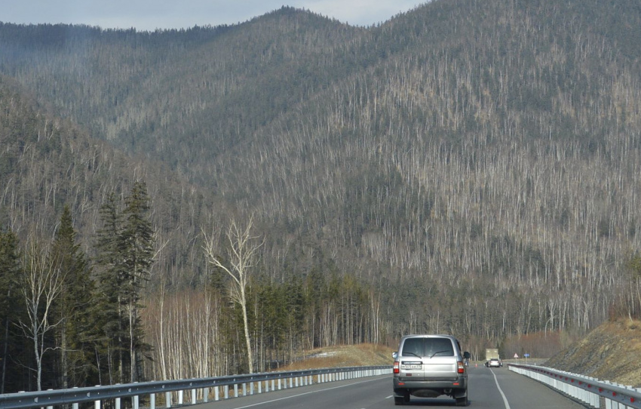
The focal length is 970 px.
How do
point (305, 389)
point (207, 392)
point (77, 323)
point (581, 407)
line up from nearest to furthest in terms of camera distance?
point (581, 407) < point (207, 392) < point (305, 389) < point (77, 323)

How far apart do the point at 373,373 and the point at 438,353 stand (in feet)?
160

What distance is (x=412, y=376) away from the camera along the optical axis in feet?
89.8

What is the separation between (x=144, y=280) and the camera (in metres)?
69.8

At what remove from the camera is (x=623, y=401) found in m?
21.6

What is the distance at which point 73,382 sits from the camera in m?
72.6

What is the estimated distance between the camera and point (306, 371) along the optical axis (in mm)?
50827

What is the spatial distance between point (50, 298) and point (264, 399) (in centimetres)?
3068

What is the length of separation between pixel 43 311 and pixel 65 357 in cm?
494

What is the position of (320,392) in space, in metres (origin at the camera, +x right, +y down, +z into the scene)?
(-0.02, 7.66, 39.67)

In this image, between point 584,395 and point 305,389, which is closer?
point 584,395

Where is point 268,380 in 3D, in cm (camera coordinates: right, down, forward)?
(-235, 787, 4354)

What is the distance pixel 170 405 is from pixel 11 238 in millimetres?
42071

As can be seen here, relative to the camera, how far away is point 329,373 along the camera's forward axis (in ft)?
191

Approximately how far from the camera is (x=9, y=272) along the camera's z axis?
6614 centimetres

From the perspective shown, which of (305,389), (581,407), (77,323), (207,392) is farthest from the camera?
(77,323)

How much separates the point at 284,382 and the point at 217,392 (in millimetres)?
7070

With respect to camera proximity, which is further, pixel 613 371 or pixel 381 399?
pixel 613 371

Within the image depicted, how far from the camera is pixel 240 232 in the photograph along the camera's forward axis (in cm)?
5659

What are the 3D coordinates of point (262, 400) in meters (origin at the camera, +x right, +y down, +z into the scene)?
(-2.00, 6.74, 33.59)

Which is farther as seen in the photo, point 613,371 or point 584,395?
point 613,371

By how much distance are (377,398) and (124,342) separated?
39886mm

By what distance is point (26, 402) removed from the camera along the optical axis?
21.6 meters
